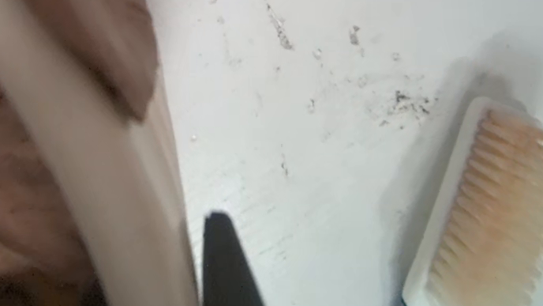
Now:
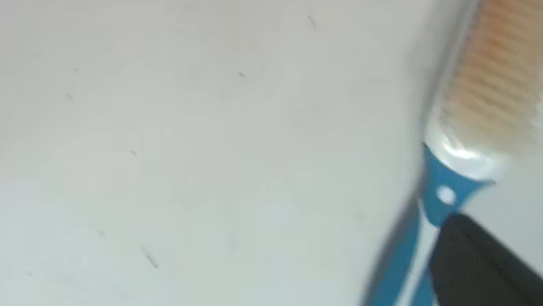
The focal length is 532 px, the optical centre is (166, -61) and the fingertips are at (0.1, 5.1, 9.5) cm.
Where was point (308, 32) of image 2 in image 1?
[281, 181]
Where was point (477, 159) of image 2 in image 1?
out of view
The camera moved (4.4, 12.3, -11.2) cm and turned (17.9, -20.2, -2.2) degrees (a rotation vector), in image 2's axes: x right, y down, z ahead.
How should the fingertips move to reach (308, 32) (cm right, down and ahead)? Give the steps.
In image 1: (281, 181)
Lens distortion: small
Corrected for the turn = (281, 181) rotated by (-17.9, 20.2, 2.2) degrees = (552, 513)
Parallax in y = 513 − 32 = 481 px
Pixels from centre = 513 − (-61) = 574 px
Depth = (focal length × move down − pixels from centre × move ahead) / parallax = (532 × 12.3 − 574 × (-11.2)) / 481 = (6543.6 − (-6428.8)) / 481 = 12972.4 / 481 = 27.0 cm
Right of the camera ≈ 7.2 cm
Down from the camera ≈ 4.4 cm
From the fingertips = (right, down, depth) − fingertips = (7.2, 4.4, 27.0) − (0.1, 5.1, 9.5) = (7.1, -0.7, 17.5) cm
If I closed now, would that point be between the fingertips? no
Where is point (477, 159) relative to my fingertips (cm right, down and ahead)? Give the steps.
In image 1: out of view, so can't triangulate
Depth ≈ 22.5 cm
Right of the camera ≈ 13.1 cm
Down from the camera ≈ 8.7 cm
From the fingertips = (right, down, depth) − fingertips = (13.1, 8.7, 22.5) − (0.1, 5.1, 9.5) = (13.0, 3.6, 13.0) cm
If I closed now, would that point be between the fingertips? no
